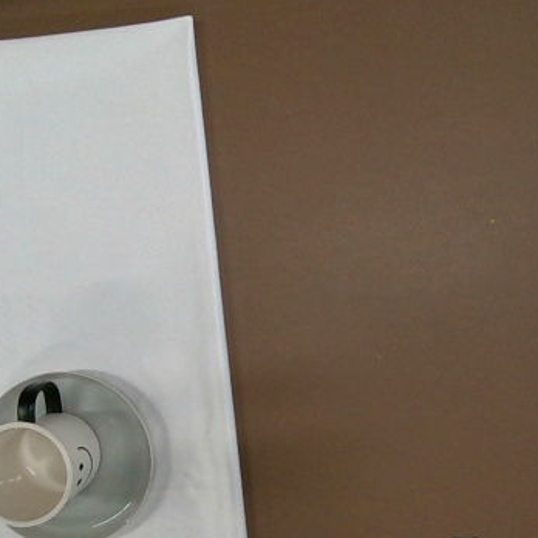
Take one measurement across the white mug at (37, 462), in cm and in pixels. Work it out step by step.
Actual size: about 9.8 cm
Edges: (0, 425), (72, 497)
Size in the image = sqrt((72 - 0)^2 + (497 - 425)^2) = 102 px
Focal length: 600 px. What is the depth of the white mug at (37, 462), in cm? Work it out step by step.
Distance from the camera = focal length * actual size / size in the image = 600 * 9.8 / 102 = 57.6 cm
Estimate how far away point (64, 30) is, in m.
0.60
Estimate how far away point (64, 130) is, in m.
0.61
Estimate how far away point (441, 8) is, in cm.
59.5
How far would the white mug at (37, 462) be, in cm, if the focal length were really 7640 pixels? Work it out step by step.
Distance from the camera = focal length * actual size / size in the image = 7640 * 9.8 / 102 = 734.0 cm
